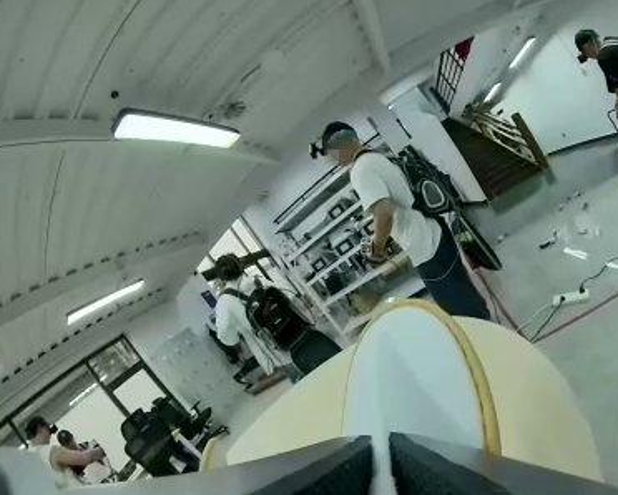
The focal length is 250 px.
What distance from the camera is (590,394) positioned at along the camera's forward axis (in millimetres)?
483

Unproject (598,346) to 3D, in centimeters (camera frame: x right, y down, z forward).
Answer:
(134.0, 38.9, 61.8)

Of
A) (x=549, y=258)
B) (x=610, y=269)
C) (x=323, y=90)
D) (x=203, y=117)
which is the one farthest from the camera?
(x=323, y=90)

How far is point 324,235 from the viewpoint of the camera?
133.04 inches

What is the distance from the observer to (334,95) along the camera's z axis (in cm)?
335.5

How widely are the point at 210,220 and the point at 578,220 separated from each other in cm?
525.2

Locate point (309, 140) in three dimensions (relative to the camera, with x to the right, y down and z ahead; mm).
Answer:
(-29, -1530, 3683)

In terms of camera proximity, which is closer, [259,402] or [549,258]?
[549,258]

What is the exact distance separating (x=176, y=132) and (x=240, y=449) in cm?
211.8

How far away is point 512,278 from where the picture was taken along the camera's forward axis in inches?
68.94

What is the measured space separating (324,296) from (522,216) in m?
3.115

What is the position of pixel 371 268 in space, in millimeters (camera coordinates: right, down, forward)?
(814, 260, 3285)

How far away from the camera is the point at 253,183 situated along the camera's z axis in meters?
4.167

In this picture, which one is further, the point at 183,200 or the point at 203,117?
the point at 183,200

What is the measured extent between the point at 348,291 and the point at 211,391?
10.899ft

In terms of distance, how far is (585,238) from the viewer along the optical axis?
136.9 centimetres

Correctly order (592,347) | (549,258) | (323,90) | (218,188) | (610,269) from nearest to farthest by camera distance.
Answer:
(592,347) → (610,269) → (549,258) → (323,90) → (218,188)

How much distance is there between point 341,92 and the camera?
331.0cm

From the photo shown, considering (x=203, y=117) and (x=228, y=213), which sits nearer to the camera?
(x=203, y=117)

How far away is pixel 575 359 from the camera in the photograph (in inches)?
26.67

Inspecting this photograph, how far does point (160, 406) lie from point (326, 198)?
4055 millimetres

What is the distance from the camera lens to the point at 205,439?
340.0 centimetres

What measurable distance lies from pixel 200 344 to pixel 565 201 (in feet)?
21.455
